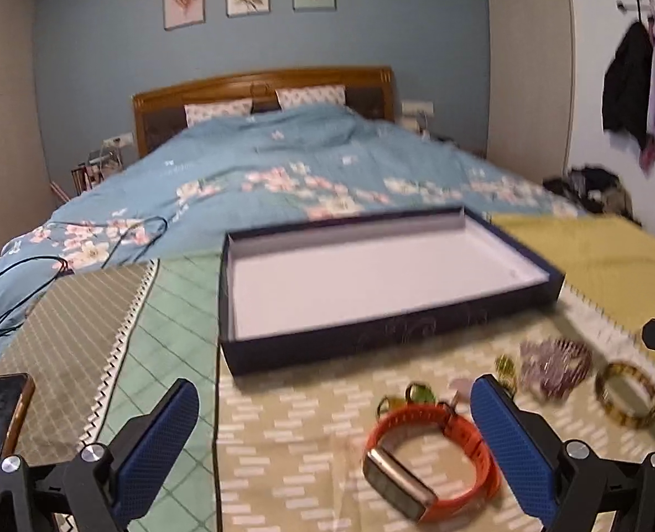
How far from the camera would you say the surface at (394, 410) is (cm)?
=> 17.0 centimeters
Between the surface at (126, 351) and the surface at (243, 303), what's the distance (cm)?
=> 11.0 centimeters
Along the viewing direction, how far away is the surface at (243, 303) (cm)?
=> 29.0 centimeters
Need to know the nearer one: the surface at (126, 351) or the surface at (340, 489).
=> the surface at (340, 489)
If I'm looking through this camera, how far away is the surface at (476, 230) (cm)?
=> 38.9 centimeters
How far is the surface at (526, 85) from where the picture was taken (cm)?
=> 180.9 centimeters
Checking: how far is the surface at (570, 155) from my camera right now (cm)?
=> 159.8 centimeters
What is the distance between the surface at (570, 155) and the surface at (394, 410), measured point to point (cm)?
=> 215.5 centimeters
